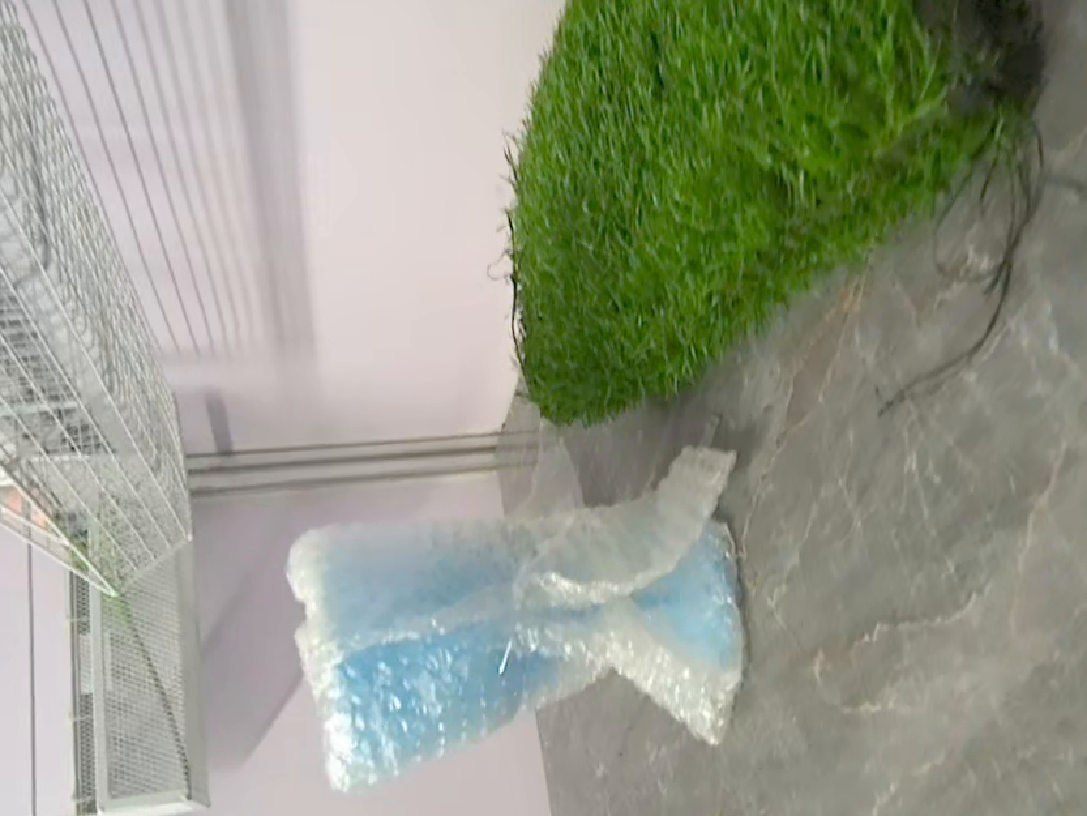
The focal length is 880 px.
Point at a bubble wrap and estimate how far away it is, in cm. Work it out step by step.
Position in the image: (461, 622)
Opposite edges: (299, 648), (736, 592)
Apparent span = sqrt((736 - 299)^2 + (648 - 592)^2) = 441 px
Actual span ≈ 17.5 cm
Distance = focal length * actual span / apparent span = 880 * 17.5 / 441 = 34.9 cm
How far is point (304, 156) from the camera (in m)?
0.52
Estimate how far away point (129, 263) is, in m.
0.57
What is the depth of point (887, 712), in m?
0.29
